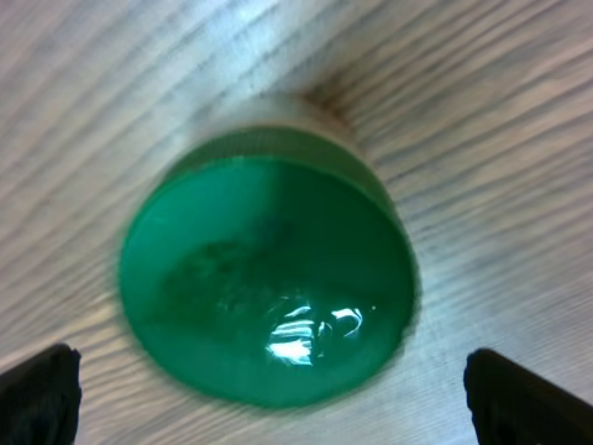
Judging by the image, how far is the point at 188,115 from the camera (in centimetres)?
15.6

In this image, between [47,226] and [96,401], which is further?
[96,401]

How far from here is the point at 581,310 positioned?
0.185 meters

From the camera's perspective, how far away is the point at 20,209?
172 mm

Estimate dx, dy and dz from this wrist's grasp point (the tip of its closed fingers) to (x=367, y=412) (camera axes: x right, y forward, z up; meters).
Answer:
(0.041, 0.117, -0.066)

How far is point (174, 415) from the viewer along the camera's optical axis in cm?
21.6

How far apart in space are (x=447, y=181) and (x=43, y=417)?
0.152 meters

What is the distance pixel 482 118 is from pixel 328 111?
5.9 cm

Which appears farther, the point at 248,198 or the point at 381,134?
the point at 381,134

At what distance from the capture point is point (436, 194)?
0.166 metres

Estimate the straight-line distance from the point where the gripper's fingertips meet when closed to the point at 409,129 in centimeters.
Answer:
10.5

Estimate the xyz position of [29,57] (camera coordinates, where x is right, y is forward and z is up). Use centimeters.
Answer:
(-10.3, 14.9, 6.3)

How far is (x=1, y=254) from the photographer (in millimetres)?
180

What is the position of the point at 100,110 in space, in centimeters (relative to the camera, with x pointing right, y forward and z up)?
(-7.8, 15.6, 4.4)

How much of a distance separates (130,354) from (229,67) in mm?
148

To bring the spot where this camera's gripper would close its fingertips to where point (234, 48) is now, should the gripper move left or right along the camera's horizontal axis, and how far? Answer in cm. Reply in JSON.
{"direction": "left", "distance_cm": 2.0}

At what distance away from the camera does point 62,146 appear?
161 millimetres

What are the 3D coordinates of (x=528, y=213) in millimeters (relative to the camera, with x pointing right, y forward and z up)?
(96, 168, 4)

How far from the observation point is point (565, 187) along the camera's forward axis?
0.538 feet

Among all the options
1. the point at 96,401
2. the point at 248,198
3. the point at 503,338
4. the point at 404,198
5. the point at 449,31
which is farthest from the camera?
the point at 96,401

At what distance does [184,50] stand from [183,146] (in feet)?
0.119

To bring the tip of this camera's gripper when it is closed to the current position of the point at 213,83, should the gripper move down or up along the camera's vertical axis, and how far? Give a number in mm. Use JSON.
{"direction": "up", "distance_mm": 87}

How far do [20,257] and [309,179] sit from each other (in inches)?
6.53

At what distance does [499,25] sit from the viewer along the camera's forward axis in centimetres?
14.2

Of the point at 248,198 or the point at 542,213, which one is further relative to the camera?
the point at 542,213

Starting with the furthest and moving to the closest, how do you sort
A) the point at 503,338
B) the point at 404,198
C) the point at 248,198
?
the point at 503,338, the point at 404,198, the point at 248,198

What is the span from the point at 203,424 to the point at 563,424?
0.642 feet
